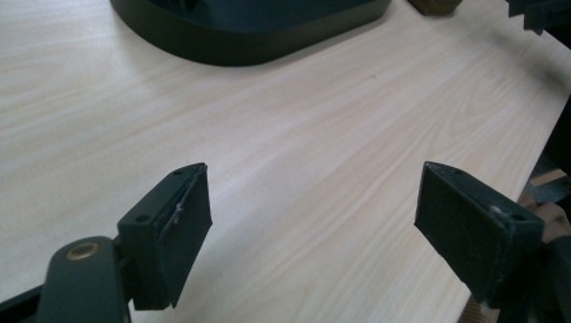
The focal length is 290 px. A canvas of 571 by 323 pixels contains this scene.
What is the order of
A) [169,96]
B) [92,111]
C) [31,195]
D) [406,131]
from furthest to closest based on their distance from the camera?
[406,131], [169,96], [92,111], [31,195]

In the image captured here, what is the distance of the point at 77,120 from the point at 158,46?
0.237 feet

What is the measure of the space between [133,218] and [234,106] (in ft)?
0.441

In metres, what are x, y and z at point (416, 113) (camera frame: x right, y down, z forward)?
(0.111, -0.041, 0.247)

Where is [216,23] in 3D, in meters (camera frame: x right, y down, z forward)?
(-0.054, -0.107, 0.224)

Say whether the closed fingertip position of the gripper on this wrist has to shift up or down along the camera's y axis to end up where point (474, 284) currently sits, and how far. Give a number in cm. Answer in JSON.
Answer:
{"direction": "down", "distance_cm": 2.3}

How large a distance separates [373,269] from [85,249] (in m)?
0.145

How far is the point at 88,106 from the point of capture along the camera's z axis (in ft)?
0.523

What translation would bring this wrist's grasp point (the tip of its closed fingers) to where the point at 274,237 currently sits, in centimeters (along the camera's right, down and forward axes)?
(-1.6, 3.3, 4.3)

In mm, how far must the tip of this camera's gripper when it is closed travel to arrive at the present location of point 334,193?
73

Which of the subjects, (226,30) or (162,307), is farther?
(226,30)

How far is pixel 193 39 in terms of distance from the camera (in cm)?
18.4

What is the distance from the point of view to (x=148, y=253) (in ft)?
0.214

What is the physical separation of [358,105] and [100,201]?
0.183m

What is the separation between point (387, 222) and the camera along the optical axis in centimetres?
18.4

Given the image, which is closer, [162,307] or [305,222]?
[162,307]

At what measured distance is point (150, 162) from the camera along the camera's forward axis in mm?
155

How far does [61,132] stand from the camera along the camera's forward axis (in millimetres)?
148

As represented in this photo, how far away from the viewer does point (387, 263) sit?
170 millimetres

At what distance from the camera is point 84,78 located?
16.7 centimetres

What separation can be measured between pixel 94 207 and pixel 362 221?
0.144m

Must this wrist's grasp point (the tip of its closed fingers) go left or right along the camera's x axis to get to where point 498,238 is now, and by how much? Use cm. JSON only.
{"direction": "right", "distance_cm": 3.8}

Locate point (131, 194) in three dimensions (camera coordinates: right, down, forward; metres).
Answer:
(-0.077, 0.016, 0.144)

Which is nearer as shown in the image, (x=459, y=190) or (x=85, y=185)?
(x=459, y=190)

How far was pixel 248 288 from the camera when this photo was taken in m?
0.140

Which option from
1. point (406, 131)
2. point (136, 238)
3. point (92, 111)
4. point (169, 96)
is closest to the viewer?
point (136, 238)

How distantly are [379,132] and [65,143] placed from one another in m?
0.197
